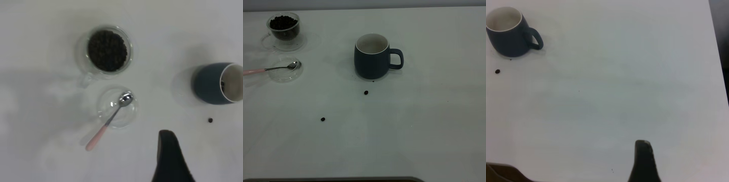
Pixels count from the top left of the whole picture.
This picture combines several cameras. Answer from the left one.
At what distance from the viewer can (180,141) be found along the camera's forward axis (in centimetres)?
54.1

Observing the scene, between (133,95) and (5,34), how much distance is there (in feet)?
0.90

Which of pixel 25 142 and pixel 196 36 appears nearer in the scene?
pixel 25 142

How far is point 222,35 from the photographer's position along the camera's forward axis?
0.58 meters

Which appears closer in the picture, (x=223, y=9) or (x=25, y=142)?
(x=25, y=142)

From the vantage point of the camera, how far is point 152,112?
520 millimetres

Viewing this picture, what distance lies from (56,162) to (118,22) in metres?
0.31

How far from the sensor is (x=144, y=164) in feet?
1.69

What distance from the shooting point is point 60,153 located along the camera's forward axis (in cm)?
46.4

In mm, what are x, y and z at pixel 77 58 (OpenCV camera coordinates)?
(-95, -73, 473)

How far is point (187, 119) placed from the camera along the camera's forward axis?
1.788 ft

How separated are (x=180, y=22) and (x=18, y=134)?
1.381 ft

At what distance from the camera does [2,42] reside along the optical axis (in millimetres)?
434

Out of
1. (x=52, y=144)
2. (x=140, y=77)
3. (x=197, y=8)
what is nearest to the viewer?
(x=52, y=144)

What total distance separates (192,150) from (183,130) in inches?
2.12

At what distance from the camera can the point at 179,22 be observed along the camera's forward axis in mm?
542

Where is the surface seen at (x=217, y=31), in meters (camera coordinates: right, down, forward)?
(0.227, -0.153, 0.572)
